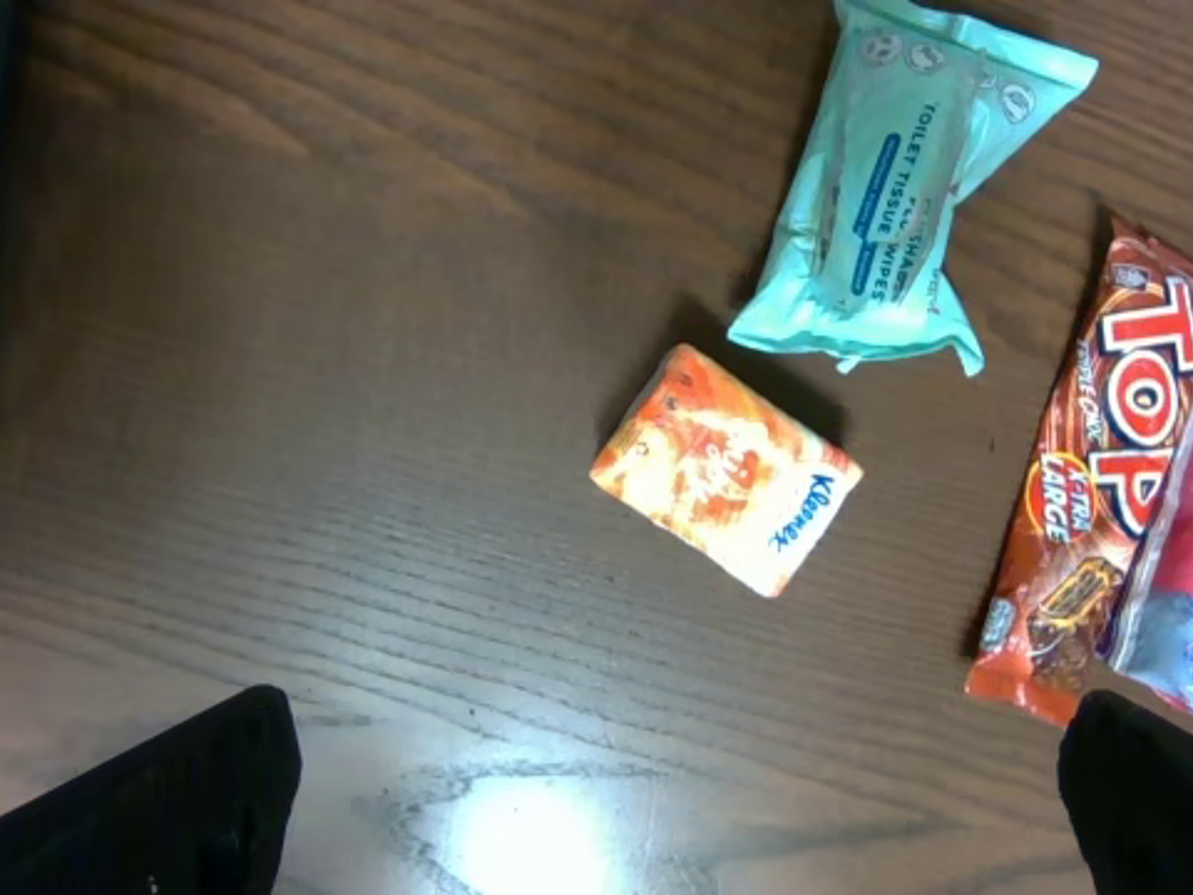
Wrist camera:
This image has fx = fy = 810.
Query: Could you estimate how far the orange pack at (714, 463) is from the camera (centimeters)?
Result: Approx. 25.6cm
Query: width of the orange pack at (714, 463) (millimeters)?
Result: Approx. 51mm
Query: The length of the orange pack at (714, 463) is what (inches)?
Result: Approx. 2.8in
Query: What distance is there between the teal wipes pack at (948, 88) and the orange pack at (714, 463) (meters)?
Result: Approx. 0.133m
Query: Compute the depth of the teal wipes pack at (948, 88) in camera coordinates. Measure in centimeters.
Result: Approx. 24.0cm
